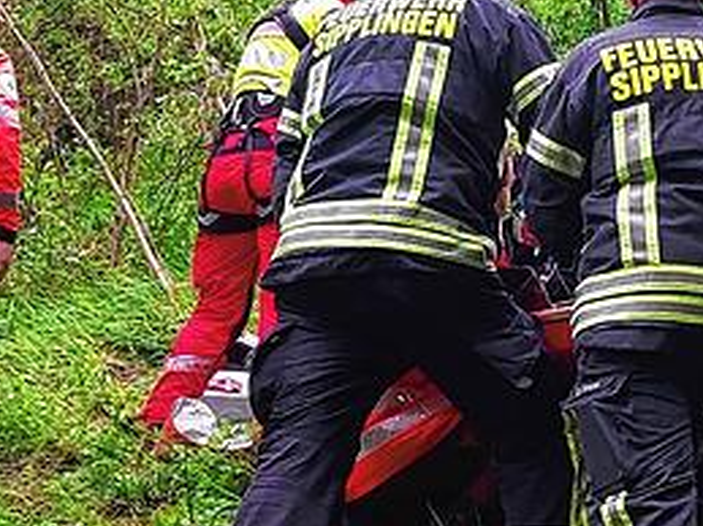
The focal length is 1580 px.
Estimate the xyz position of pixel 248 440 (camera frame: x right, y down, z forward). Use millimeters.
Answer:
(-357, 620, 5535)

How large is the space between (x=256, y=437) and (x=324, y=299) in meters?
1.26

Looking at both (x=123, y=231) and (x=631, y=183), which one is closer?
(x=631, y=183)

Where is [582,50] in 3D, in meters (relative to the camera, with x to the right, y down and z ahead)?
(0.61, -0.56, 4.14)

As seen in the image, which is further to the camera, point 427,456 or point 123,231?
point 123,231

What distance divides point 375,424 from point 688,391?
0.95 m

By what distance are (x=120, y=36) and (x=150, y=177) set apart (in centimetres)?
86

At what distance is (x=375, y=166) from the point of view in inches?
163

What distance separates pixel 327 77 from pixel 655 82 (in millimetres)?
931

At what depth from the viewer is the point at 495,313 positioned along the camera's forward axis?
4167mm

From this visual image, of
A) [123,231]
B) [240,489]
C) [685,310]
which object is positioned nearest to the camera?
[685,310]

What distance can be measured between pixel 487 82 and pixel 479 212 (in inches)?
14.1

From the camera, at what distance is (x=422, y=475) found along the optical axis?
14.8 feet

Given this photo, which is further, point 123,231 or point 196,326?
point 123,231

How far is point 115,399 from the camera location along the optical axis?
6.49 meters

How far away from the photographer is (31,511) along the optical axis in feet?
18.2

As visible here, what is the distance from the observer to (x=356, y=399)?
4138 millimetres

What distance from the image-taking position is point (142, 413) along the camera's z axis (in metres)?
6.06

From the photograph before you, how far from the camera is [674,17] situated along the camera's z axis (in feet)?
13.7

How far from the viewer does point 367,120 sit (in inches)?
166

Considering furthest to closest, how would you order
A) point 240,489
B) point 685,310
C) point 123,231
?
point 123,231, point 240,489, point 685,310

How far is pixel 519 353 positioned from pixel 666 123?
712 mm

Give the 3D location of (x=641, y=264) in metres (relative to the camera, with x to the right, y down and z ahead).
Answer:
(0.73, 0.00, 3.90)
